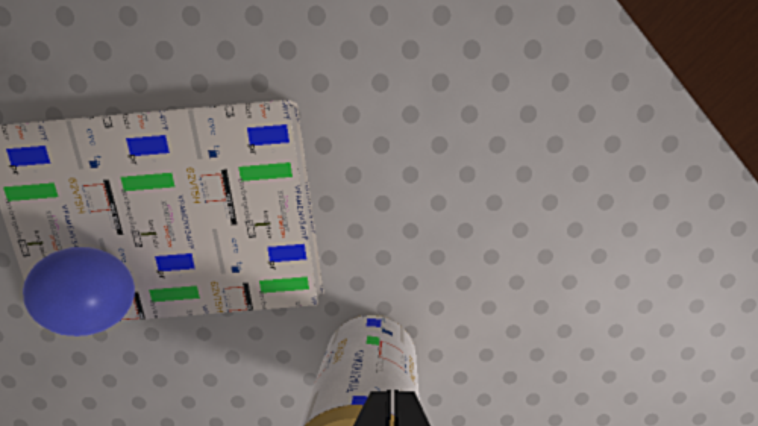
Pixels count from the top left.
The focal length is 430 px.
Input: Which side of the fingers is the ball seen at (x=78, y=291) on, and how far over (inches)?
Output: left: 6.8 inches
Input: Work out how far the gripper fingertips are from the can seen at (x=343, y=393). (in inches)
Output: about 3.6 inches
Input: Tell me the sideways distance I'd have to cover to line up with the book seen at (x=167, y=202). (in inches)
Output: left: 5.6 inches
